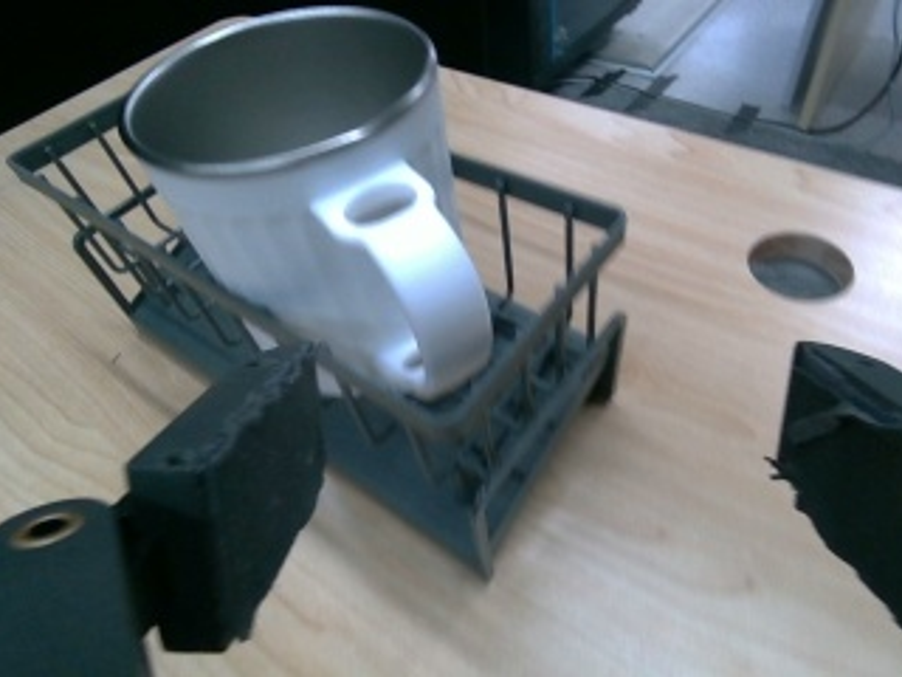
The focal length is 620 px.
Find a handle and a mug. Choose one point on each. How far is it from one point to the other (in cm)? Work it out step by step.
Handle: at (384, 218), depth ≈ 15.5 cm
Mug: at (336, 210), depth ≈ 14.8 cm
Difference in the image plane ≈ 1.0 cm
Depth difference = 15.5 - 14.8 = 0.7 cm
Distance = √(difference in the image plane² + depth difference²) = √(1.0² + 0.7²) = 1.2 cm
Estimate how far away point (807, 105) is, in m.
1.436
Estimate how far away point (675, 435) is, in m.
0.253
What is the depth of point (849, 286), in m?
0.297
